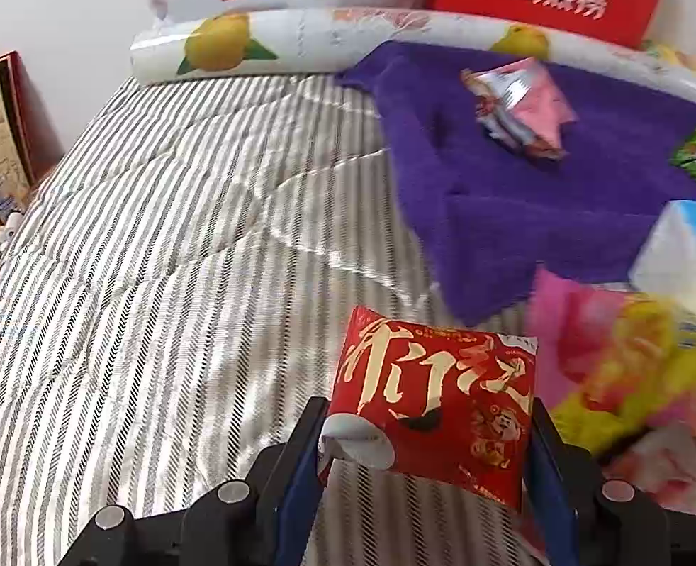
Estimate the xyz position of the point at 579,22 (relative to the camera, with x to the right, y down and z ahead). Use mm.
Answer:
(211, -258, 323)

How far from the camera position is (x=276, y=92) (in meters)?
0.320

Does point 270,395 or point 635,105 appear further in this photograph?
point 635,105

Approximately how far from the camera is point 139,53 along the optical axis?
0.299 meters

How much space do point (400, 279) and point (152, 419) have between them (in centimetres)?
12.5

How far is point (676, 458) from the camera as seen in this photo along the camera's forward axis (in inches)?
4.02

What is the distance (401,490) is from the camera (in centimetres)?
13.7

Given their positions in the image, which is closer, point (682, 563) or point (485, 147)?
point (682, 563)

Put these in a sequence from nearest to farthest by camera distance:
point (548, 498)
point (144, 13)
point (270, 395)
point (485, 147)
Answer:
point (548, 498)
point (270, 395)
point (485, 147)
point (144, 13)

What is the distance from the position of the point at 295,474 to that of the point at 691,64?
1.993 feet

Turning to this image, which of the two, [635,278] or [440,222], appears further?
[635,278]

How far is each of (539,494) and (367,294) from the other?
125 mm

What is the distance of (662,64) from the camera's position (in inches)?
11.93

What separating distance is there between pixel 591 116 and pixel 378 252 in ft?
0.824

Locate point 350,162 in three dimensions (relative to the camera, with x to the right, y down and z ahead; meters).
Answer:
(0.000, -0.073, 0.259)

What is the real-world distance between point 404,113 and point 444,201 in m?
0.076

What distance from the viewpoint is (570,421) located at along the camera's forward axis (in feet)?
0.419

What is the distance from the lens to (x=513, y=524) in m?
0.127

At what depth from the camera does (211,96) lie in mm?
316

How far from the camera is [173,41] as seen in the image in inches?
11.65

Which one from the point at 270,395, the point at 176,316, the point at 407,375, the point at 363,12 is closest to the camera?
the point at 407,375

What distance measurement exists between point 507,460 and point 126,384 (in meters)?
0.151

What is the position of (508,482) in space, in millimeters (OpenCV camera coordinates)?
(36, 46, 88)
